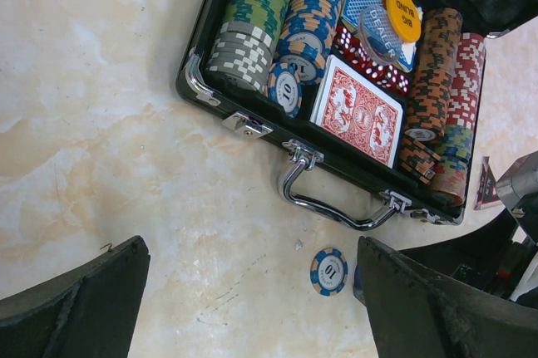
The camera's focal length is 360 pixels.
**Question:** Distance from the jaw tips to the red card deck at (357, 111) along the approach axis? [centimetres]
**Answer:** 15.6

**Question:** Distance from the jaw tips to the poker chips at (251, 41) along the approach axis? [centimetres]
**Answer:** 13.1

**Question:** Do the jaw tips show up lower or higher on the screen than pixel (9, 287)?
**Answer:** Higher.

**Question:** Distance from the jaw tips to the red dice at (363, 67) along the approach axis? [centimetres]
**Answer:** 19.6

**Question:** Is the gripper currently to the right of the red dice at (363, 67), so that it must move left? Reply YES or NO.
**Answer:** NO.

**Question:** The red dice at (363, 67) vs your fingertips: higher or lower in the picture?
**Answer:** Higher.

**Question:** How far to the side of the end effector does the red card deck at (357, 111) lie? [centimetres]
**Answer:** right by 8.4

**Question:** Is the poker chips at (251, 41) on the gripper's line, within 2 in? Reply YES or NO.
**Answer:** YES.

